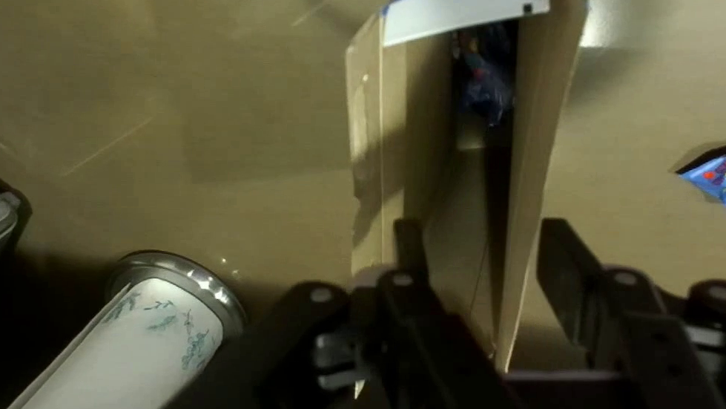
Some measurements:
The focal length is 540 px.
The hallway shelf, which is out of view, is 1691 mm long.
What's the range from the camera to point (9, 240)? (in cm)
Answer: 61.7 centimetres.
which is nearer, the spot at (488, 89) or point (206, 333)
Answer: The spot at (488, 89).
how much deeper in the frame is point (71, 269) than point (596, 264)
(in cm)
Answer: 52.1 centimetres.
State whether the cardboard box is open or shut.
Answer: Open
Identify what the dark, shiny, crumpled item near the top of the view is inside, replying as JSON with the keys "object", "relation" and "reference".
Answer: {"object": "dark shiny crumpled item", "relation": "in", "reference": "cardboard box"}
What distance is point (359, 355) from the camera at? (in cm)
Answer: 11.9 centimetres.
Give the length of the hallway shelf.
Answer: The hallway shelf is 1691 mm long.
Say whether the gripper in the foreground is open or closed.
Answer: Open
